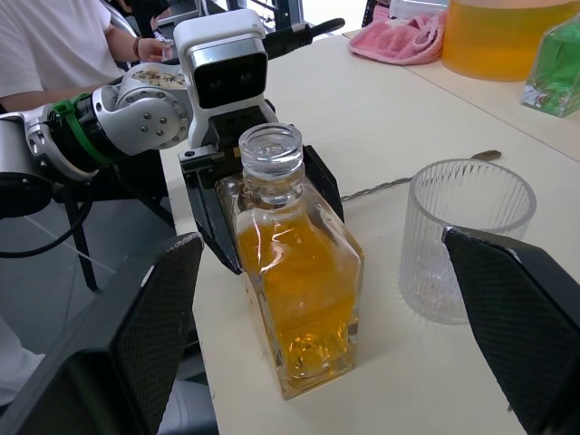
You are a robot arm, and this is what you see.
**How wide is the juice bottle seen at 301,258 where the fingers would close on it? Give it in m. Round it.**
0.05

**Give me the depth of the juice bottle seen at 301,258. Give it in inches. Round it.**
6

